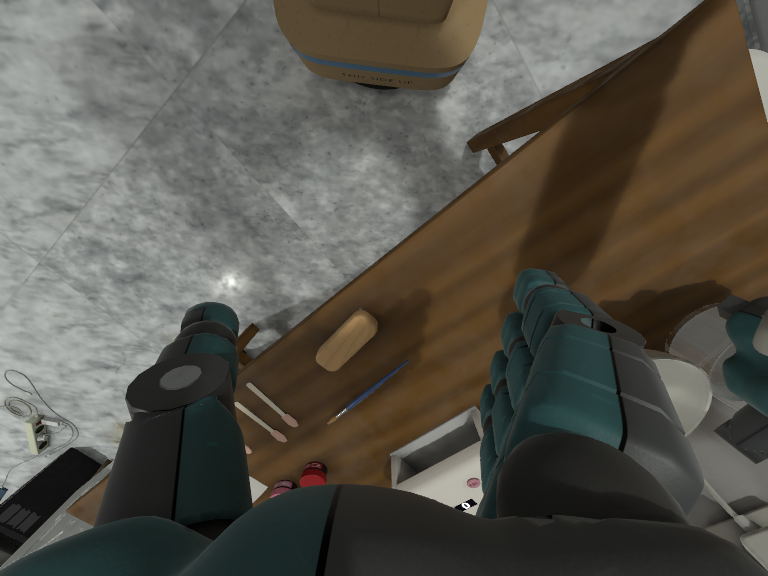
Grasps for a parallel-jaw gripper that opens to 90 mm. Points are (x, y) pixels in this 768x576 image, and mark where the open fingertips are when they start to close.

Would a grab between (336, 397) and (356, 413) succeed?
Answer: Yes

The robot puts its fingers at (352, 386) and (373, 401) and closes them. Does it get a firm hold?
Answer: Yes

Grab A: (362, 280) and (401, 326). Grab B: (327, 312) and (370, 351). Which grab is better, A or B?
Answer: B

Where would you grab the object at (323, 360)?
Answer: [[328, 309], [368, 354]]

